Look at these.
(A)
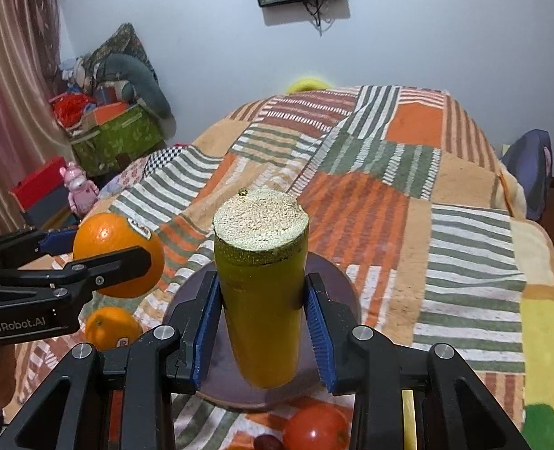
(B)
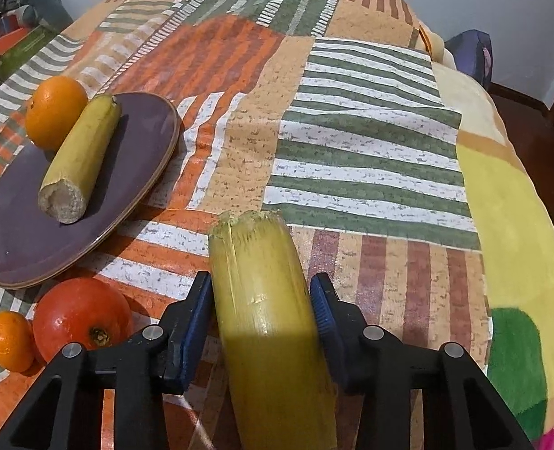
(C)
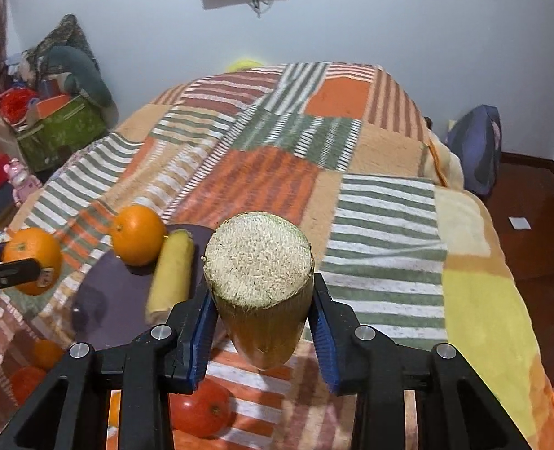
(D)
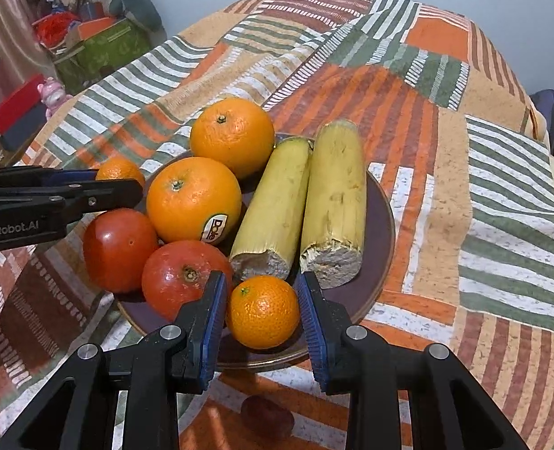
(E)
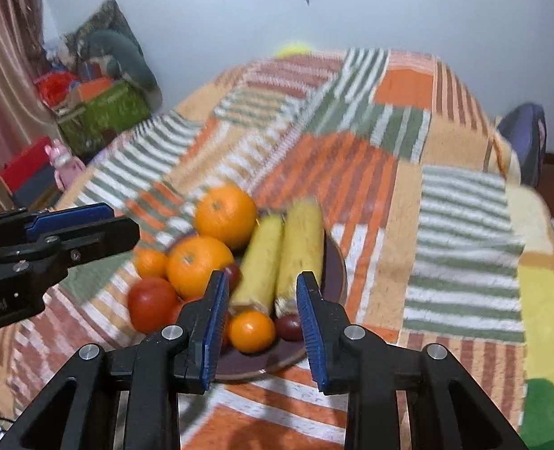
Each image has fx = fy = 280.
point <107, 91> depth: 121.1 centimetres
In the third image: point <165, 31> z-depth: 108.9 centimetres
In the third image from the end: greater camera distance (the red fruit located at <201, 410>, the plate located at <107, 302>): the plate
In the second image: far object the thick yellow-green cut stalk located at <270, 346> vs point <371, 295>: point <371, 295>
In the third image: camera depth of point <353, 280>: 24.7 centimetres
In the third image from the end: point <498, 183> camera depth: 117.8 centimetres
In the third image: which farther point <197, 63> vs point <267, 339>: point <197, 63>
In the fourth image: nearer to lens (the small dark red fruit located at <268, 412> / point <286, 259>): the small dark red fruit located at <268, 412>
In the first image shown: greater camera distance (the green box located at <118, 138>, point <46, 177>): the green box located at <118, 138>
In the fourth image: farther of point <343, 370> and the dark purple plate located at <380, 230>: the dark purple plate located at <380, 230>
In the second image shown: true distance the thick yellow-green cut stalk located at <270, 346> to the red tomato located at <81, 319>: 7.1 centimetres
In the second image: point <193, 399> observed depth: 9.8 centimetres
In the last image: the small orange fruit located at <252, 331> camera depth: 18.8 centimetres
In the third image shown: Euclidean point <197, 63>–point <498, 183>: 176.5 centimetres
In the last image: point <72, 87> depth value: 112.3 centimetres
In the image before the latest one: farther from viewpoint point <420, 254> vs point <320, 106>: point <320, 106>
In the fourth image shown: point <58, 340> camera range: 14.1 centimetres
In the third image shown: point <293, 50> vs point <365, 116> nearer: point <365, 116>
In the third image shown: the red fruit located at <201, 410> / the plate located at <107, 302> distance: 17.2 centimetres
